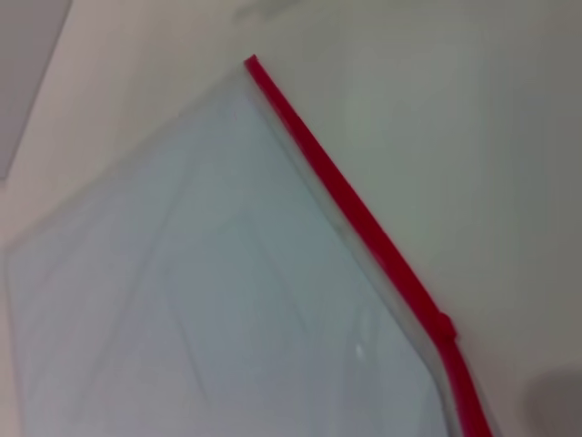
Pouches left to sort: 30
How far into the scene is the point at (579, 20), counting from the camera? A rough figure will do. 254 mm
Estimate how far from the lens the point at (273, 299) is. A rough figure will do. 279 mm
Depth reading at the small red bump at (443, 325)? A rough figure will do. 230 mm
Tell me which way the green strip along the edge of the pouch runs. The strip is red, not green, and it runs diagonally from the upper middle down toward the lower right.
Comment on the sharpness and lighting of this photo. The photo is soft and slightly blurry, with dim, muted lighting.
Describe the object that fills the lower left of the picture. It is a pale, bluish-white plastic pouch or sleeve lying flat.
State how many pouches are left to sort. 30 pouches
